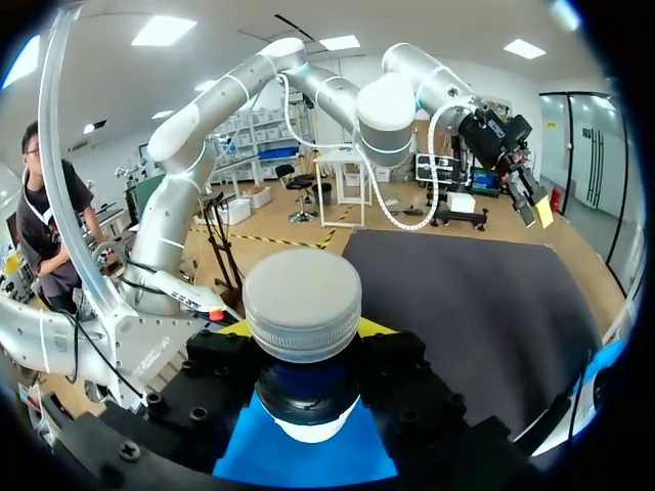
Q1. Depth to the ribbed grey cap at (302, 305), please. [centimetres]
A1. ~7.1 centimeters

